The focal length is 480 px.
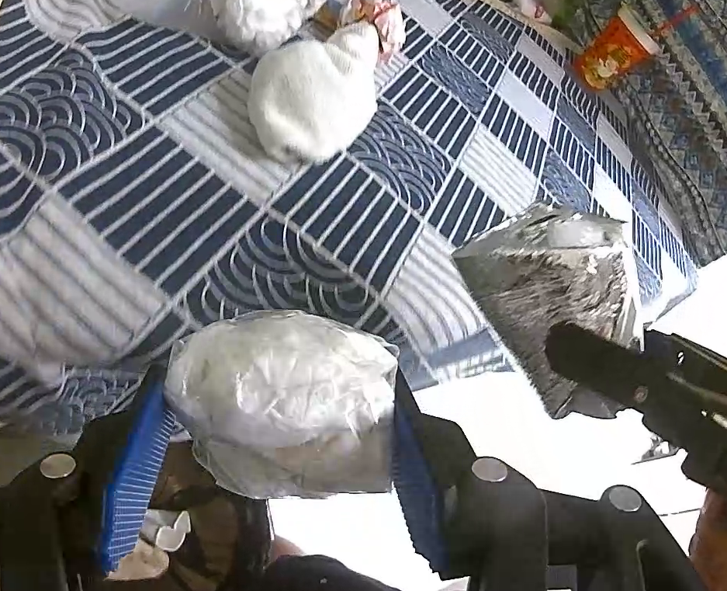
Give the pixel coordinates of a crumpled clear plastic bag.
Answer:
(284, 407)

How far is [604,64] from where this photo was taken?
58.4cm

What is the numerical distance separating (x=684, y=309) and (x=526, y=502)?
2.694ft

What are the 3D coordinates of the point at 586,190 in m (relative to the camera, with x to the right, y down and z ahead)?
(0.235, -0.102, 0.453)

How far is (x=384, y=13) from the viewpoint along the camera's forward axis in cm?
29.5

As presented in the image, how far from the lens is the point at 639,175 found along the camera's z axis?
1.928 ft

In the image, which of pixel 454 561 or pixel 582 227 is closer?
pixel 454 561

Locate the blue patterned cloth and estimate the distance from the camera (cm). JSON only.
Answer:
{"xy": [136, 174], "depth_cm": 20.3}

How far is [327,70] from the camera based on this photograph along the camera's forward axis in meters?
0.234

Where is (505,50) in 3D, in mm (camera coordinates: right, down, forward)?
(176, -276, 489)

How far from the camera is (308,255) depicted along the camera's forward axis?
9.32 inches

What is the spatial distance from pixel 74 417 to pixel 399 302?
18.9cm

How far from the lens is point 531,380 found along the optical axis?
181 mm

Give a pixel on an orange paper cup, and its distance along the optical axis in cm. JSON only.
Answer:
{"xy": [617, 50], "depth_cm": 55.5}

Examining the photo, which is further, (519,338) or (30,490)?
(519,338)

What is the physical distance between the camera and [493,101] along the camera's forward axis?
41.6 cm

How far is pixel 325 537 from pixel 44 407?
102.2 cm

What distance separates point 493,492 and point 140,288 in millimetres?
162

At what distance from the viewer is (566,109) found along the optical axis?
0.518 meters

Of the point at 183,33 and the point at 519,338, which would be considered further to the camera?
the point at 183,33
